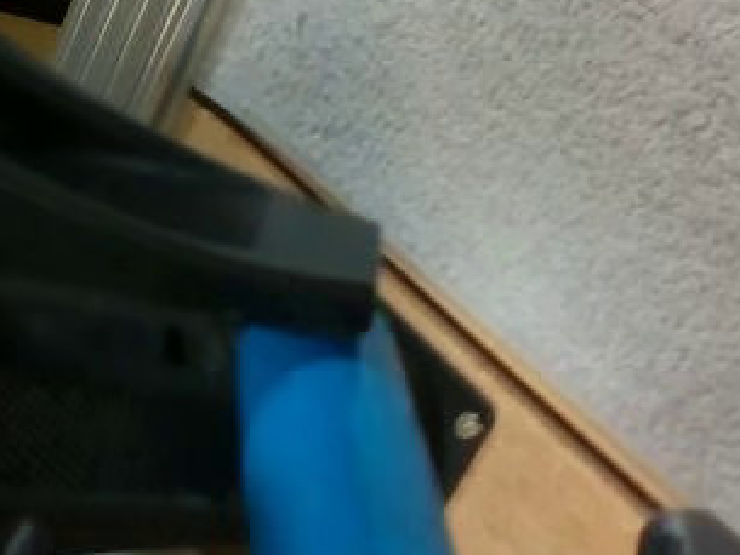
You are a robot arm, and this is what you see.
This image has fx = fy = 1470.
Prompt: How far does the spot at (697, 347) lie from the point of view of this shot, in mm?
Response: 428 mm

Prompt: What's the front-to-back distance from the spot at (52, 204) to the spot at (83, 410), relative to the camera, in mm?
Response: 26 mm

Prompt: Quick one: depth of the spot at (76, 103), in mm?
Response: 179 mm

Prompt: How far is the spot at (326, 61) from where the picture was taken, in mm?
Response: 547 mm

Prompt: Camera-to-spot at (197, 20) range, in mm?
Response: 594 mm

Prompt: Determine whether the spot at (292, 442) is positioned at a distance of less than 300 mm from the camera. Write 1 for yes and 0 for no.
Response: 1

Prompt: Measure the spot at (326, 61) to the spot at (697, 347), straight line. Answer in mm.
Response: 189 mm

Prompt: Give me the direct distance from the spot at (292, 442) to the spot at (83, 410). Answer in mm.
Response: 42 mm

